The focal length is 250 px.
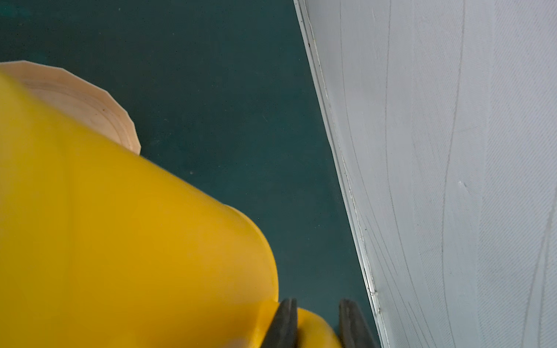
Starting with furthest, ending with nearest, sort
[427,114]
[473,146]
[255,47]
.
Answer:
[255,47], [427,114], [473,146]

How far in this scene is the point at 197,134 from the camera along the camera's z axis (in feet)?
0.987

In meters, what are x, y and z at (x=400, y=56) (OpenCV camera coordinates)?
(0.163, -0.146, 0.311)

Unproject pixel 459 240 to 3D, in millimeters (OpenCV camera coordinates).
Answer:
(229, 78, 284)

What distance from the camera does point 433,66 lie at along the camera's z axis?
27.5 centimetres

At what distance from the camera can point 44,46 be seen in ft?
0.836

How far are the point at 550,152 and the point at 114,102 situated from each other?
1.329 feet

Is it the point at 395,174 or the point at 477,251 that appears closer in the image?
the point at 477,251

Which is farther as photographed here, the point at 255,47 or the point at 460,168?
the point at 255,47

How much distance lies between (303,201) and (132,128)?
0.211 meters

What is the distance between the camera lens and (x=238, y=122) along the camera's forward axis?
1.065 feet

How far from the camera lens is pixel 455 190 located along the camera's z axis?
27.7 cm

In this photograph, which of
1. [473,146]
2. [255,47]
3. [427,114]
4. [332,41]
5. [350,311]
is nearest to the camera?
[350,311]

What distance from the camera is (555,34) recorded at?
17.9 cm

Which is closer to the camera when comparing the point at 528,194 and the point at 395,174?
the point at 528,194

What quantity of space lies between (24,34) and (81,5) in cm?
5.4

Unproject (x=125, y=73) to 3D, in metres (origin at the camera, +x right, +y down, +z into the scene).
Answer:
(-0.154, -0.096, 0.279)

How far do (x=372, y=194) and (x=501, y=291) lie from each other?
7.93 inches

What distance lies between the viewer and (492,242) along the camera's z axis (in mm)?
251

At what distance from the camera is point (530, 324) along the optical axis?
0.232 metres

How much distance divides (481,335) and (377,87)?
338 mm

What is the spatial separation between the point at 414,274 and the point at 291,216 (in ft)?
0.690

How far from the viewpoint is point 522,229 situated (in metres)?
0.224
